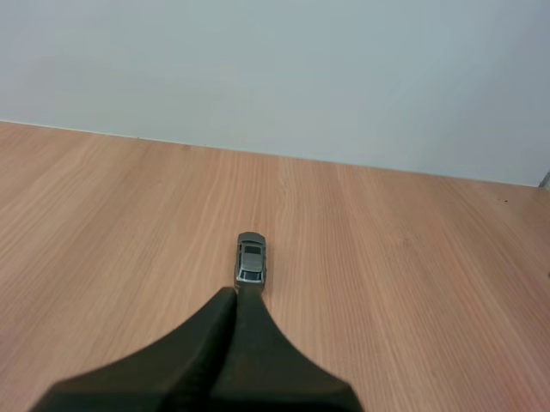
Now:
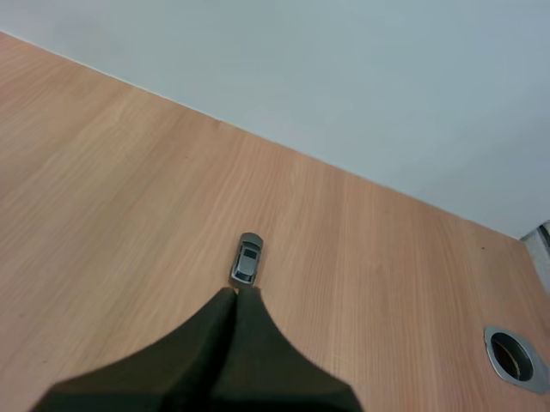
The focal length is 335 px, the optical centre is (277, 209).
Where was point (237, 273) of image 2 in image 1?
[242, 272]
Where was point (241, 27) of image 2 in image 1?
[187, 36]
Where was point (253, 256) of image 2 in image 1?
[257, 251]
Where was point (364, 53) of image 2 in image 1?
[317, 28]
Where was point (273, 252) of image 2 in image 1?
[280, 249]
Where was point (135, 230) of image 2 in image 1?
[110, 259]
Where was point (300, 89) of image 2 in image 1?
[263, 86]
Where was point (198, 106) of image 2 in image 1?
[164, 135]
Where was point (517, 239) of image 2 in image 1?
[536, 186]
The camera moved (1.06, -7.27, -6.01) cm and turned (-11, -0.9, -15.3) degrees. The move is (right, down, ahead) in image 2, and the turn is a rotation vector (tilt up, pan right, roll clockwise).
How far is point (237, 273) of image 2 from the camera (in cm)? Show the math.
Same point in image 1: (242, 272)
Lens distortion: small
Corrected for the turn = (242, 272) rotated by (11, 0.9, 15.3) degrees = (241, 197)
Disparity in y = 197 - 273 = -76 px
Pixels from centre = 197 - 209 = -12 px
Depth = (focal length · move down - pixels from centre · move ahead) / disparity = (335 · (-7.27) - (-12) · (-6.01)) / (-76) = (-2435.45 - 72.12) / (-76) = -2507.57 / (-76) = 33.0 cm
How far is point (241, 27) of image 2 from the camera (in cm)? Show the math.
Same point in image 1: (187, 36)
Lens distortion: small
Corrected for the turn = (187, 36) rotated by (11, 0.9, 15.3) degrees = (245, -75)
Disparity in y = -75 - 27 = -102 px
Pixels from centre = -75 - 209 = -284 px
Depth = (focal length · move down - pixels from centre · move ahead) / disparity = (335 · (-7.27) - (-284) · (-6.01)) / (-102) = (-2435.45 - 1706.84) / (-102) = -4142.29 / (-102) = 40.6 cm
